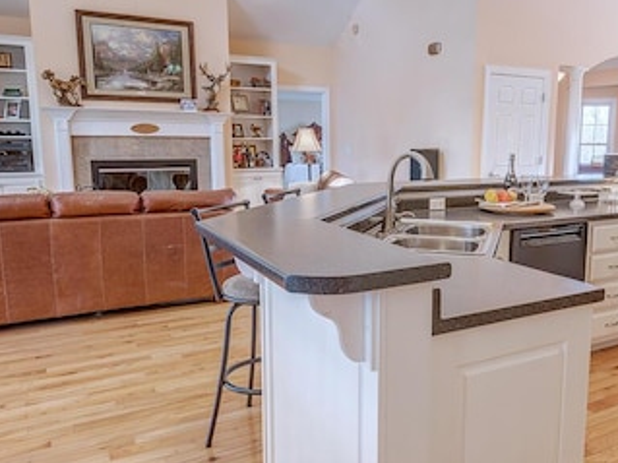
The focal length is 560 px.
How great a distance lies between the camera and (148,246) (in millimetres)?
4290

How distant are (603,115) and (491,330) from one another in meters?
10.4

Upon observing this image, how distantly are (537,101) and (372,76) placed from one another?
2.45 metres

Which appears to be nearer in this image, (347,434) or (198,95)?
(347,434)

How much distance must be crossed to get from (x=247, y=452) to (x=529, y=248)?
68.9 inches

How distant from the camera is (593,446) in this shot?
7.53ft

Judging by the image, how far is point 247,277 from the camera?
8.23 feet

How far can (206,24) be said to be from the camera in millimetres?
7458

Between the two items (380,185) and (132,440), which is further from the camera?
(380,185)

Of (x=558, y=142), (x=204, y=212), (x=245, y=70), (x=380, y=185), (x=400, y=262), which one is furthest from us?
(x=245, y=70)

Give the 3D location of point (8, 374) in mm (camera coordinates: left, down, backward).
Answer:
(1651, 802, -3433)

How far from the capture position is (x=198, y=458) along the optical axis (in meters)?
2.46

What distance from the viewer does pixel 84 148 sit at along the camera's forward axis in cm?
718

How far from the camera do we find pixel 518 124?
6169 mm

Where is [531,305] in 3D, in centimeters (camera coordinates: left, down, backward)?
(-58, 19, -138)

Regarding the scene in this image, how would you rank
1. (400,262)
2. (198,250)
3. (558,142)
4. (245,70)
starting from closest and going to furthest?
(400,262), (198,250), (558,142), (245,70)

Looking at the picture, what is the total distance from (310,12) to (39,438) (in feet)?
22.8

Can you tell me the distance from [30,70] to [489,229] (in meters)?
6.52

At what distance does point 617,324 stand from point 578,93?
4.48 meters

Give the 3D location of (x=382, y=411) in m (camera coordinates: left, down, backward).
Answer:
(-0.17, 0.40, -1.25)

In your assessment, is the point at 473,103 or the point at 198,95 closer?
the point at 473,103

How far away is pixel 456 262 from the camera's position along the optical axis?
188 centimetres

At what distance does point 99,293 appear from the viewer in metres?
4.26
